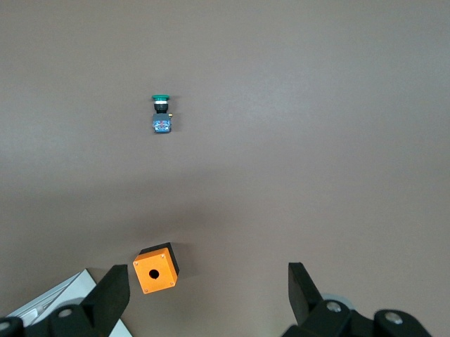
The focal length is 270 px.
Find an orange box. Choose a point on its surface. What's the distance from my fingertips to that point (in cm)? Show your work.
Where the fingertips would meet: pixel (208, 268), depth ≈ 16.4 cm
Orange box: pixel (155, 265), depth ≈ 58.1 cm
Ahead = object depth - fingertip depth = 58.1 - 16.4 = 41.7 cm
Right of the fingertips ≈ -14.1 cm
Down from the fingertips ≈ 14.5 cm
Distance = √(ahead² + right² + down²) = √(41.7² + (-14.1)² + 14.5²) = 46.3 cm
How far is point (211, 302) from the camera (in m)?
0.662
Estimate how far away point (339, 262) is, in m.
0.652
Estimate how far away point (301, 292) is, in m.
0.121
